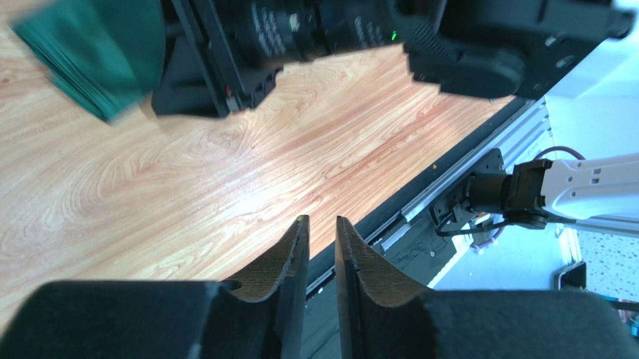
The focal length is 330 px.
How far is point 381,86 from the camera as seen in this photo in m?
0.423

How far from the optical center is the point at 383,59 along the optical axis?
1.386 feet

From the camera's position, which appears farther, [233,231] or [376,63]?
[376,63]

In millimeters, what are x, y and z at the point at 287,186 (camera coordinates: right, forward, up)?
(-40, 357, -4)

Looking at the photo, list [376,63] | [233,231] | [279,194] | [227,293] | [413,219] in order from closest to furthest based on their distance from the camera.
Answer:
[227,293], [233,231], [279,194], [376,63], [413,219]

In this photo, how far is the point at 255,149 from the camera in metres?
0.335

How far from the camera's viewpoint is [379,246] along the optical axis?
433mm

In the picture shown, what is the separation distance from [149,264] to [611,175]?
17.75 inches

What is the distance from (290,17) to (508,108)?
55.3 cm

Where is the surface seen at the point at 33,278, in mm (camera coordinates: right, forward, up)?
(-220, 243, -73)

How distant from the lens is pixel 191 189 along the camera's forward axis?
30.2 cm

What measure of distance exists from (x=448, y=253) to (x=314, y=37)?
42.5 centimetres

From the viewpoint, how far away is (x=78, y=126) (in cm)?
25.3

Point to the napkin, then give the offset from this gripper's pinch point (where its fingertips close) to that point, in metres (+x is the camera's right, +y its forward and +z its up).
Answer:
[91, 53], offset (-0.176, 0.094, 0.118)

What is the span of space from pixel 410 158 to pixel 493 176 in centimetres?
14.1

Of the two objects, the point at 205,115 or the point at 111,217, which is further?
the point at 111,217

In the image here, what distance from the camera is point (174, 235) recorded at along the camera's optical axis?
0.972 feet

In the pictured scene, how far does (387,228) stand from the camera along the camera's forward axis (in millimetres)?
443
